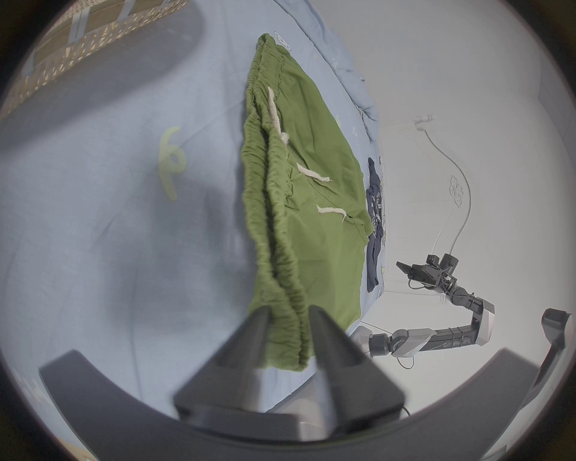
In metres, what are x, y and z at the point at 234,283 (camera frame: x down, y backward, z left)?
(0.046, -0.126, 0.046)

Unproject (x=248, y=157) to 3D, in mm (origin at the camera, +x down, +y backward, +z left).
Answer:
(-60, -119, 33)

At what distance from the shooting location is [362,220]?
0.39m

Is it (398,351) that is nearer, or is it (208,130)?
(208,130)

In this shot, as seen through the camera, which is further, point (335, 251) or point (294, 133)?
point (335, 251)

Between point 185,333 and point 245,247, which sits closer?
point 185,333

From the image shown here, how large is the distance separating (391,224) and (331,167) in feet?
3.15

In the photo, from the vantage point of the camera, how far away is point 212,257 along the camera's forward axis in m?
0.11

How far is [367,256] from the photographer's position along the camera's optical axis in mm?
540

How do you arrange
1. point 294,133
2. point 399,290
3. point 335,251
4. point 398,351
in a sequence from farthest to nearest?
point 399,290 > point 398,351 > point 335,251 > point 294,133

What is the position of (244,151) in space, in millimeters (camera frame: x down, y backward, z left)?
(-67, -121, 37)

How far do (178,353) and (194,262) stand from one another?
7.3cm

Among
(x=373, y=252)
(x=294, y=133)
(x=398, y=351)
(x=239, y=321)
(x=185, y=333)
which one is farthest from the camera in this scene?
(x=373, y=252)

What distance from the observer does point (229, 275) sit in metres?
0.12

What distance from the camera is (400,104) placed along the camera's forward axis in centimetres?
99.7

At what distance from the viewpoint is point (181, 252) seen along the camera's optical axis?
94 mm

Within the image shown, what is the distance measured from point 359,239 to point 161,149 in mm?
449

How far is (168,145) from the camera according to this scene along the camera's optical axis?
0.08 m

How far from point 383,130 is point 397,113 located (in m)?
0.25

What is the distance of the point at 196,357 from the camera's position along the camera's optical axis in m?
0.09

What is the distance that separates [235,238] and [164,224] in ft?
0.19

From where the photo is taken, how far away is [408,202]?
90.2cm

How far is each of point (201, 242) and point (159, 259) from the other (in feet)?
0.11
